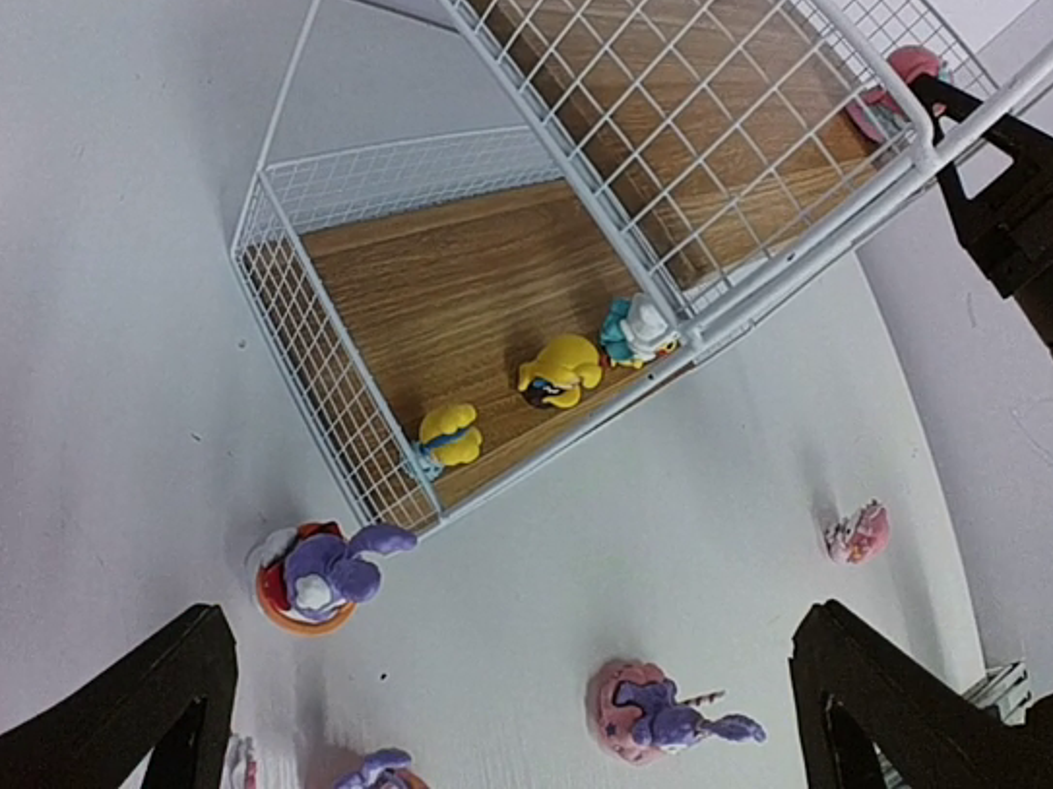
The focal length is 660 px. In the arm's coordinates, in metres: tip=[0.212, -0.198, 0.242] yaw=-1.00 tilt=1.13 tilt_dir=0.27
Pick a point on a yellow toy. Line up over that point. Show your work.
Yellow toy: pixel (567, 367)
Going straight down, the gripper lands at: (246, 672)
Error right in the image ~ 0.143 m
Error up in the image ~ 0.179 m
Image right, in the arm's axes = (cos(yaw), sin(yaw)) = (cos(-1.00), sin(-1.00)) = (0.540, -0.841)
Image up, in the arm's axes = (-sin(yaw), cos(yaw)) = (0.841, 0.540)
Move = error right * image right + error up * image up = 0.143 * (0.540, -0.841) + 0.179 * (0.841, 0.540) = (0.228, -0.024) m
Target = tip + move = (0.212, -0.198) + (0.228, -0.024) = (0.440, -0.222) m
Distance to move = sqrt(0.228**2 + (-0.024)**2) = 0.229 m
Already lined up (within 0.02 m)? 0.229 >= 0.02, so no
